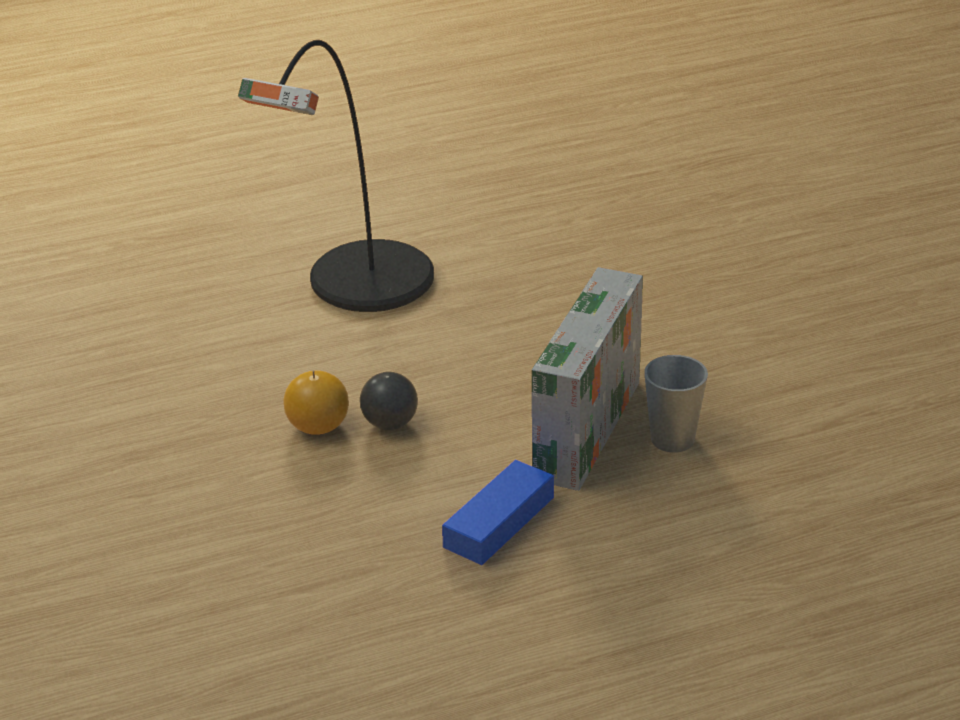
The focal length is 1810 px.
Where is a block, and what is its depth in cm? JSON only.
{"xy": [498, 512], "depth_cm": 198.8}
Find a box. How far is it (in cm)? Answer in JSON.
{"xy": [586, 376], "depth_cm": 200.2}
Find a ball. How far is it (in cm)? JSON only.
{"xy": [388, 400], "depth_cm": 212.9}
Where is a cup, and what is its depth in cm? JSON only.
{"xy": [674, 400], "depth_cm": 207.2}
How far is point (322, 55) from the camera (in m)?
3.042
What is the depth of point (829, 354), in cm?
228.5
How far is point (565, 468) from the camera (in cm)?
205.9
